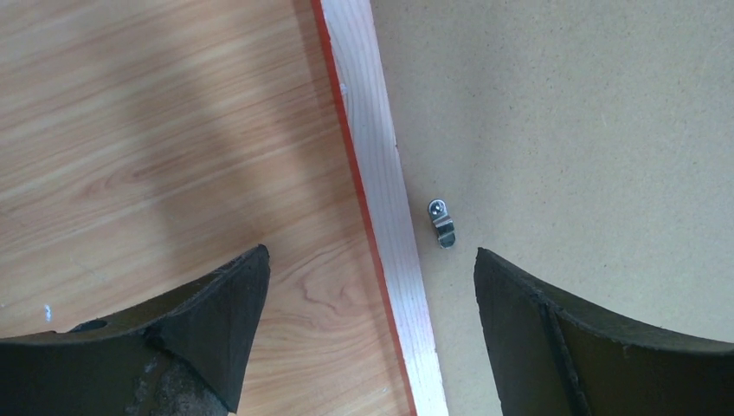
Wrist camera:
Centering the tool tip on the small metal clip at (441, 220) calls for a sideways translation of 30 mm to the right.
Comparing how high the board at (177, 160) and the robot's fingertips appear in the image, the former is higher.
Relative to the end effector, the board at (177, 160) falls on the left.
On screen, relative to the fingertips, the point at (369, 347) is lower.
